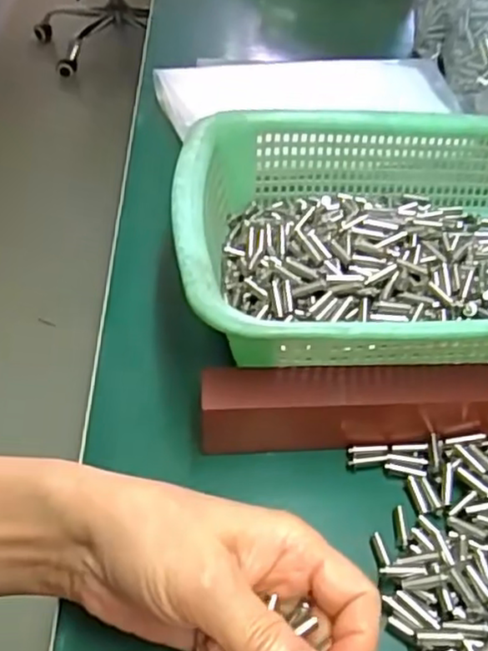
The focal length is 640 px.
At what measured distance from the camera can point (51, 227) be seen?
210.8 centimetres

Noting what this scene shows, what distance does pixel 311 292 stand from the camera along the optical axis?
1.167 ft

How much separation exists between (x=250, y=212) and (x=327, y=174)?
0.06 metres

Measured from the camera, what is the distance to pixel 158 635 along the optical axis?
0.783 ft

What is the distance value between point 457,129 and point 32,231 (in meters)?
1.85

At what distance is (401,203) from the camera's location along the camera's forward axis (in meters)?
0.47

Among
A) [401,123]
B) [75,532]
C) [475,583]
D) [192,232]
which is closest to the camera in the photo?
[75,532]

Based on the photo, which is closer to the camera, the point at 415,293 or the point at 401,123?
the point at 415,293

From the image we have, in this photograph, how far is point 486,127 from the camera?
448 mm

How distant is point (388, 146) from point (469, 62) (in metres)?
0.24

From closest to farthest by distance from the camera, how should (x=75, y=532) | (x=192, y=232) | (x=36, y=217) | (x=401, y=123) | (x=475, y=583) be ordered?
1. (x=75, y=532)
2. (x=475, y=583)
3. (x=192, y=232)
4. (x=401, y=123)
5. (x=36, y=217)

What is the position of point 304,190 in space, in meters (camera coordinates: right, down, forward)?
(0.046, -0.098, 0.471)

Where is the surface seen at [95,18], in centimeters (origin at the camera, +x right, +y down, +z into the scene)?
(-55.9, -118.5, 264.1)

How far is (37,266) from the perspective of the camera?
2.12 meters

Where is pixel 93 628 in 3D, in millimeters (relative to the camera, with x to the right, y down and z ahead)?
(-59, 122, 260)

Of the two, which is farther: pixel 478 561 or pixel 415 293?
pixel 415 293

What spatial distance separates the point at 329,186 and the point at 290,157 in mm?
37

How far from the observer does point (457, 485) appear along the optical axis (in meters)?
0.31

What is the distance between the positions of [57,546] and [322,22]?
982 mm

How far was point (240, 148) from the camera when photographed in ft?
1.46

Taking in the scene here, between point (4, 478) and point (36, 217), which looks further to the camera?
point (36, 217)

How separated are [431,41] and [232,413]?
0.58 meters

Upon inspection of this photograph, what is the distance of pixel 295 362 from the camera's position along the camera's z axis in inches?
12.58
